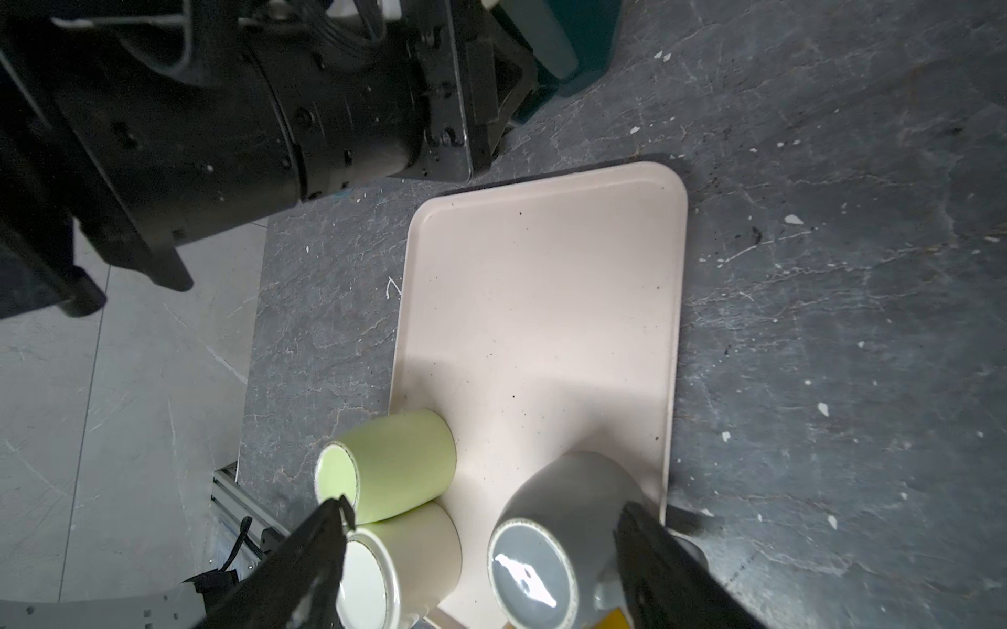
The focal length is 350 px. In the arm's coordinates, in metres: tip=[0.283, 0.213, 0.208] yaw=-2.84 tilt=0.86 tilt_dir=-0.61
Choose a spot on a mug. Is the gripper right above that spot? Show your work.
Mug: at (386, 466)
Spot straight below the gripper: (634, 430)
Gap right in the image ≈ -0.173 m
Gap up in the image ≈ -0.029 m
Image right, in the arm's axes = (cos(yaw), sin(yaw)) = (cos(-2.84), sin(-2.84)) = (-0.955, -0.297)
Image up, in the arm's axes = (-sin(yaw), cos(yaw)) = (0.297, -0.955)
Move = gap right × image right + gap up × image up = -0.173 × (-0.955, -0.297) + (-0.029) × (0.297, -0.955) = (0.157, 0.079) m
Target = tip + move = (0.283, 0.213) + (0.157, 0.079) = (0.440, 0.292) m
Length of the move = √(0.157² + 0.079²) = 0.176 m
Lined up (within 0.02 m)? 0.176 ≥ 0.02, so no
